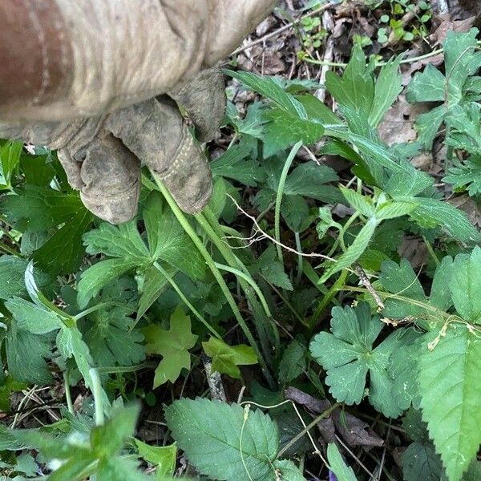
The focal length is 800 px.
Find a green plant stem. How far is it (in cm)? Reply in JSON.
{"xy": [211, 267], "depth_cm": 45.3}
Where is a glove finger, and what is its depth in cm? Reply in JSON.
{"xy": [166, 150], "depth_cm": 37.0}
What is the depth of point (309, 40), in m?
0.656
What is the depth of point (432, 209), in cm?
40.7
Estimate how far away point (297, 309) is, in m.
0.534
